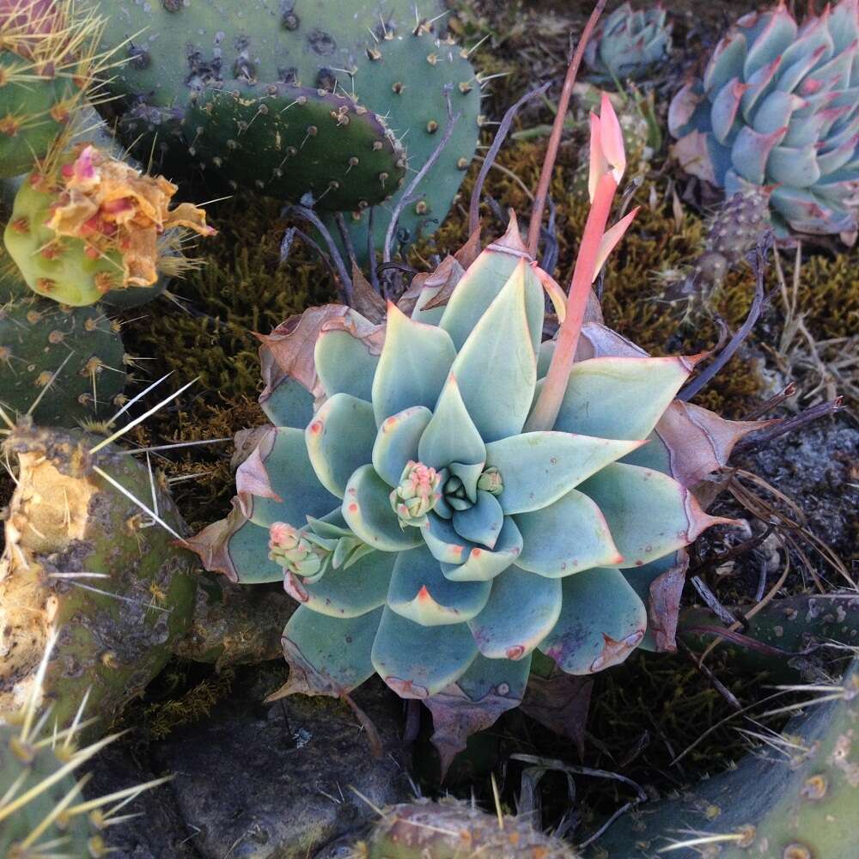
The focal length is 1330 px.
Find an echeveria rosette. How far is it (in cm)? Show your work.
Pixel: (476, 501)
Opposite edges: (235, 578), (691, 368)
Size in the image = √((691 - 235)² + (578 - 368)²) = 502 px
Actual size ≈ 15.9 cm
Depth = focal length · actual size / size in the image = 1330 · 15.9 / 502 = 42.1 cm
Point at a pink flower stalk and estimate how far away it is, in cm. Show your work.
Pixel: (587, 258)
Opposite edges: (545, 428), (610, 100)
Size in the image = √((610 - 545)² + (428 - 100)²) = 334 px
Actual size ≈ 9.5 cm
Depth = focal length · actual size / size in the image = 1330 · 9.5 / 334 = 37.8 cm
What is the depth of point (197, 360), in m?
0.542
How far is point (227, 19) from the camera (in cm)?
52.3
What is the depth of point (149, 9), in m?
0.514
